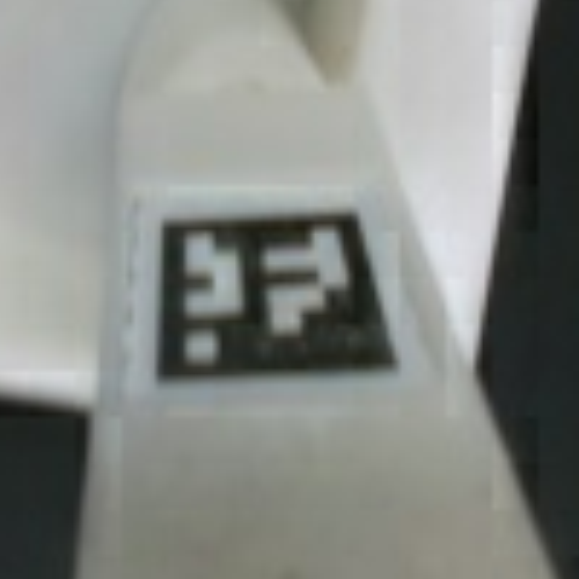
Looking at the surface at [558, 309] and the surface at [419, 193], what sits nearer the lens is the surface at [419, 193].
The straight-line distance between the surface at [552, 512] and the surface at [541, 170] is 4 centimeters.
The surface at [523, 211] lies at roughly 17 centimeters from the camera.
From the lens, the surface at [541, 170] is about 17 centimeters away.
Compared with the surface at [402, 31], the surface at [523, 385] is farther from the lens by 5 centimeters.
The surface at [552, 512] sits 18 centimeters from the camera.
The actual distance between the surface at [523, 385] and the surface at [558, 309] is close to 1 centimeter.
